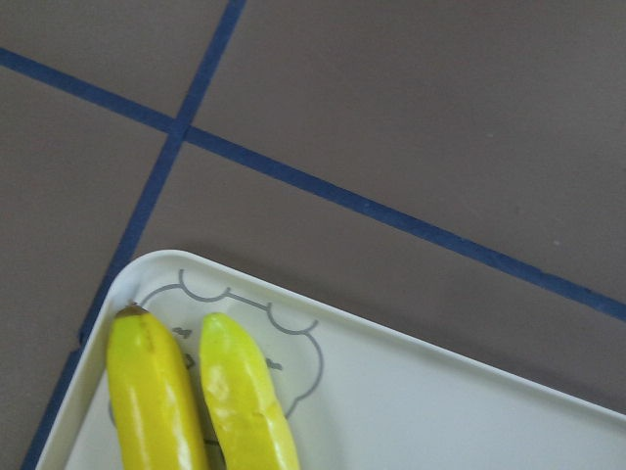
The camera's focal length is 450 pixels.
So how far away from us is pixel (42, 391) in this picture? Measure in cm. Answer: That's 25.9 cm.
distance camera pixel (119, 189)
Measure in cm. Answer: The depth is 26.6 cm.
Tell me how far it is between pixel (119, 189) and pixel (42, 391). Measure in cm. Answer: About 12.3 cm, straight-line.
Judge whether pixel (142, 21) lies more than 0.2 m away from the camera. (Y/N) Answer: Y.
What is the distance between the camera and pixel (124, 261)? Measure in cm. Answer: The camera is 26.5 cm from pixel (124, 261).
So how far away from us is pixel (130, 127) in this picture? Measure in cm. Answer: 26.8 cm, roughly.
